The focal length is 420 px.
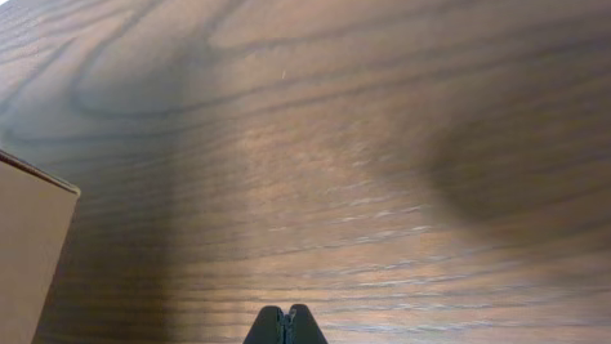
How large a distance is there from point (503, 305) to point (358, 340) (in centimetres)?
5.4

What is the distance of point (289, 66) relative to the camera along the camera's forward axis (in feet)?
0.650

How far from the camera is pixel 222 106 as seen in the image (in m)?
0.212

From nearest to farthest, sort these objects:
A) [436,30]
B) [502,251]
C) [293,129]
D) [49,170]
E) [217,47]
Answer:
1. [502,251]
2. [436,30]
3. [293,129]
4. [217,47]
5. [49,170]

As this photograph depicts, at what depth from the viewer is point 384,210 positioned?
0.551 ft

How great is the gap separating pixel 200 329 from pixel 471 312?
0.399ft

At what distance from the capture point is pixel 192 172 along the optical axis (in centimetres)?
21.3

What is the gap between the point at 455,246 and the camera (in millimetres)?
155

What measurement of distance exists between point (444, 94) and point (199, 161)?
0.395ft

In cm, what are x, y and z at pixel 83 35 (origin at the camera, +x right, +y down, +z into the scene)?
(-14.8, -9.1, 27.2)

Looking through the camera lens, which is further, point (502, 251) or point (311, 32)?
point (311, 32)

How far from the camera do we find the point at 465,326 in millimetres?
149

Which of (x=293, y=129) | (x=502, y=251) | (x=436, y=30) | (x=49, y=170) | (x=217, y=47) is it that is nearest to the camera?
(x=502, y=251)

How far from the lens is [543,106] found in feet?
0.492

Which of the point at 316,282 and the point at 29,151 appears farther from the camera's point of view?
the point at 29,151

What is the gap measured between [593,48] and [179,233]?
18.9 centimetres

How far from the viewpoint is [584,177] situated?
141mm

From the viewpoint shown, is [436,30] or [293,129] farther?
[293,129]

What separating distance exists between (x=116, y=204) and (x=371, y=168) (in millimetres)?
150

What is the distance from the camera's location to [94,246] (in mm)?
236

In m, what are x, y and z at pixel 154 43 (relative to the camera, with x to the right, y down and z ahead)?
(-0.088, -0.075, 0.241)

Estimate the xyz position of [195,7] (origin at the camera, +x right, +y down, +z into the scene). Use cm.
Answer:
(-6.1, -9.1, 23.1)

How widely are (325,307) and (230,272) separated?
0.050 metres
